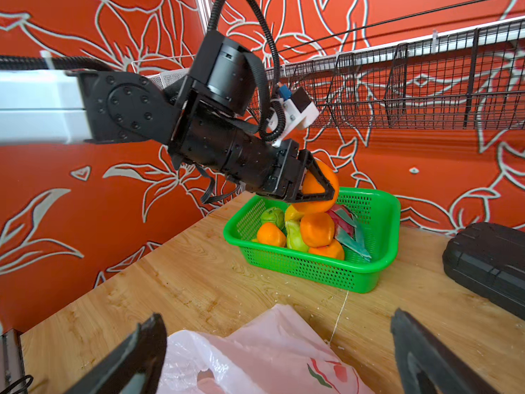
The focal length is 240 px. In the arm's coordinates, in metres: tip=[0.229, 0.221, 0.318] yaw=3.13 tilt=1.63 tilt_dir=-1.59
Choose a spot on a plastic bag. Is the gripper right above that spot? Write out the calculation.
Plastic bag: pixel (272, 365)
Where the gripper would land: below the picture
Gap right in the picture ≈ -0.034 m
Gap up in the picture ≈ 0.081 m
Picture right, in the arm's axes = (cos(yaw), sin(yaw)) = (cos(3.13), sin(3.13)) = (-1.000, 0.012)
Picture up, in the arm's axes = (-sin(yaw), cos(yaw)) = (-0.012, -1.000)
Move = gap right · picture right + gap up · picture up = -0.034 · (-1.000, 0.012) + 0.081 · (-0.012, -1.000) = (0.033, -0.081) m
Goal = tip + move = (0.229, 0.221) + (0.033, -0.081) = (0.262, 0.140) m
Length of the move = √(0.033² + (-0.081)²) = 0.087 m
Lined up (within 0.02 m)? 0.087 ≥ 0.02, so no
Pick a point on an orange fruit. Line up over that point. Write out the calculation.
Orange fruit: pixel (317, 225)
Where the gripper would land: below the picture
Gap right in the picture ≈ 0.048 m
Gap up in the picture ≈ 0.352 m
Picture right, in the arm's axes = (cos(yaw), sin(yaw)) = (cos(3.13), sin(3.13)) = (-1.000, 0.012)
Picture up, in the arm's axes = (-sin(yaw), cos(yaw)) = (-0.012, -1.000)
Move = gap right · picture right + gap up · picture up = 0.048 · (-1.000, 0.012) + 0.352 · (-0.012, -1.000) = (-0.052, -0.351) m
Goal = tip + move = (0.229, 0.221) + (-0.052, -0.351) = (0.177, -0.130) m
Length of the move = √((-0.052)² + (-0.351)²) = 0.355 m
Lined up to begin with (within 0.02 m)? 0.355 ≥ 0.02, so no
